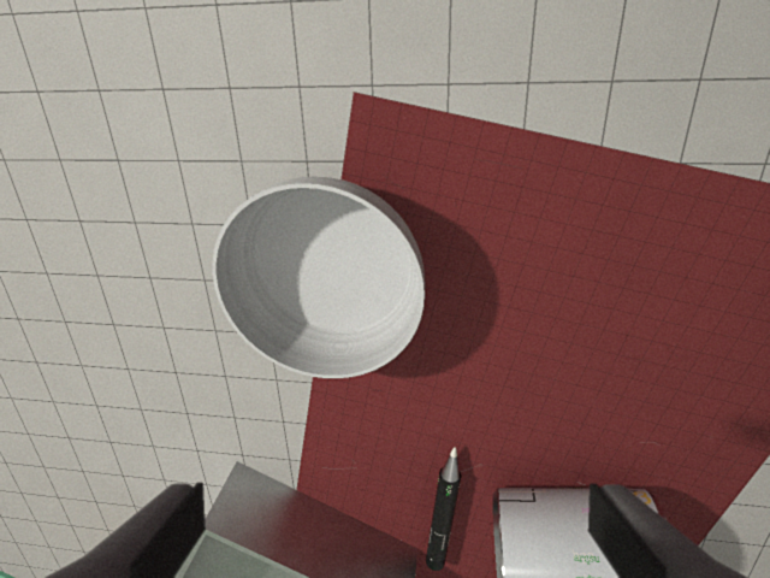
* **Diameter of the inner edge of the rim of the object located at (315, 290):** 11.8 centimeters
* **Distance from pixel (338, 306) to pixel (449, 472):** 15.3 centimeters
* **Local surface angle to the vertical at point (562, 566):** 56 deg
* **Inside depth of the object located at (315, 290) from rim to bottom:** 3.7 centimeters
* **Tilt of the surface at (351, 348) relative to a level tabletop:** 71 deg
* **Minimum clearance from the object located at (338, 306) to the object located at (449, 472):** 10.6 centimeters
